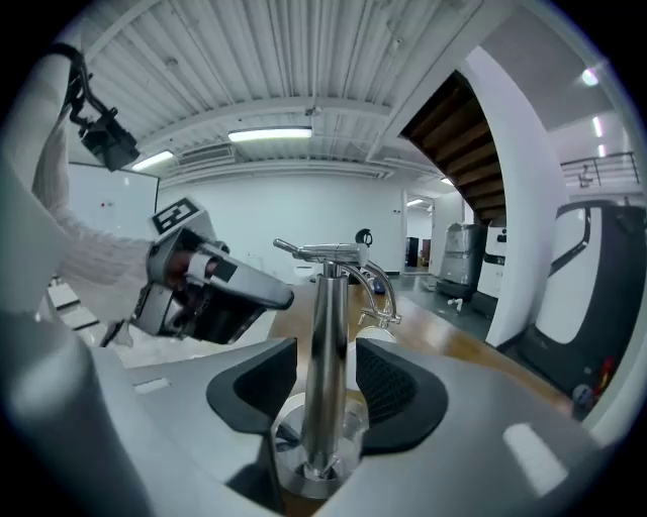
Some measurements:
nearer of pixel column 336, row 139 and pixel column 421, row 222 ... Pixel column 336, row 139.
farther of pixel column 455, row 176 and pixel column 220, row 208 ... Pixel column 220, row 208.
depth of pixel column 428, row 161 ... 2.24 m.
camera depth of pixel column 345, row 195 ... 2.96 m.
range to pixel column 287, row 275 ... 3.00 m.
